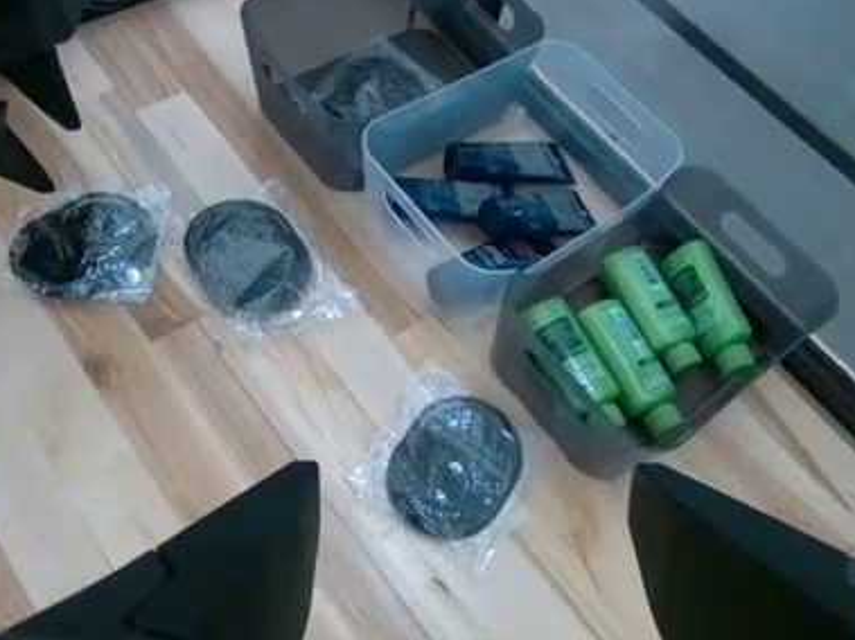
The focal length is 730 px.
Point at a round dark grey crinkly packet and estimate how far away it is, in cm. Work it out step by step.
Pixel: (82, 249)
Edges: (10, 246), (156, 246)
Size in the image = 156 - 10 = 146 px
True size ≈ 9.7 cm
Distance from the camera = focal length × true size / size in the image = 730 × 9.7 / 146 = 48.5 cm
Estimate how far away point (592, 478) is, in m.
0.474
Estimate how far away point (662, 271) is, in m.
0.530
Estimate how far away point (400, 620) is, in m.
0.420
